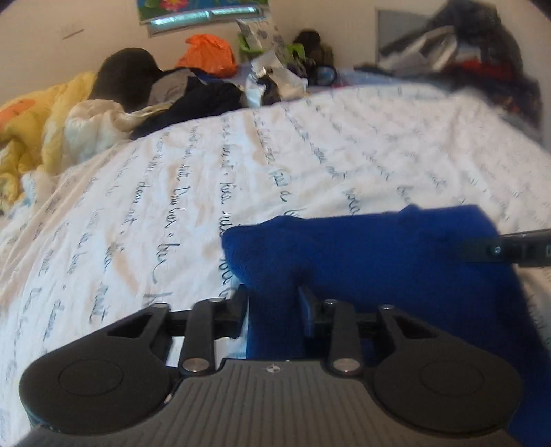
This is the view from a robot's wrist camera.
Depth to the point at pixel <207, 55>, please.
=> 106.9 centimetres
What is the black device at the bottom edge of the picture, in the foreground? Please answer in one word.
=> Gripper
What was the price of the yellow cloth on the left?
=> The price of the yellow cloth cannot be determined from the photograph.
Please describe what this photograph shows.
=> A dark blue garment lies draped over a white-covered surface in front of a black gripper, with assorted fabrics and other items blurred in the background.
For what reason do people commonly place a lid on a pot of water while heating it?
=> A lid retains heat, so the water comes to a boil more quickly.
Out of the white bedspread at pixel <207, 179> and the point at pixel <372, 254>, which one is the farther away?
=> the white bedspread
